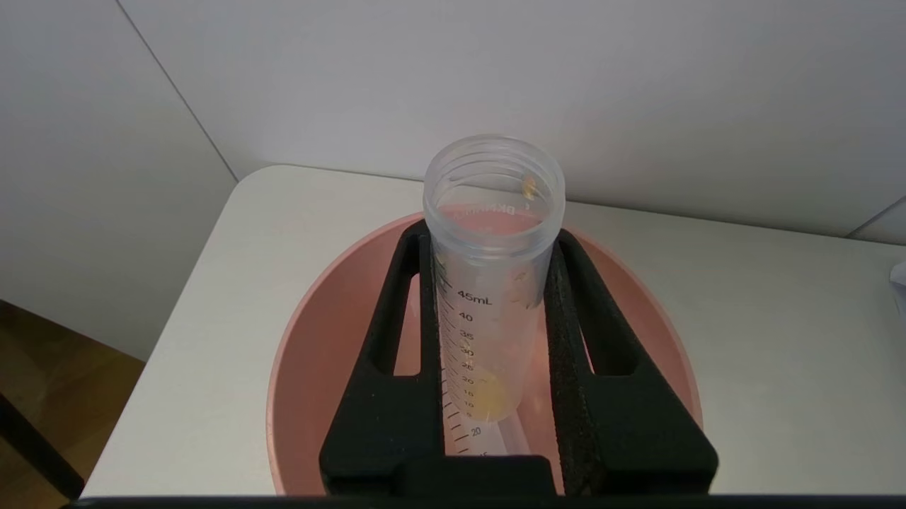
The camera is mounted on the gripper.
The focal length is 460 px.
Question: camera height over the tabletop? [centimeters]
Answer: 23.4 cm

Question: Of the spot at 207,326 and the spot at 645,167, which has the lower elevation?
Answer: The spot at 207,326

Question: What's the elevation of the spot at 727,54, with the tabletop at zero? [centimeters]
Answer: 10.2 cm

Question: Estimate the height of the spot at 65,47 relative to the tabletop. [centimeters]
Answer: 8.4 cm

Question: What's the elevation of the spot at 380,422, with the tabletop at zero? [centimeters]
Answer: 15.8 cm

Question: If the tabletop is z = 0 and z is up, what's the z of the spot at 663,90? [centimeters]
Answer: 8.1 cm

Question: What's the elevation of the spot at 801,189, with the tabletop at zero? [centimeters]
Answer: 2.4 cm

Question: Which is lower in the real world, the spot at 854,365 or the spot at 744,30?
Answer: The spot at 854,365

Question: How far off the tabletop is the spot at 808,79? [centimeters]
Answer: 9.4 cm

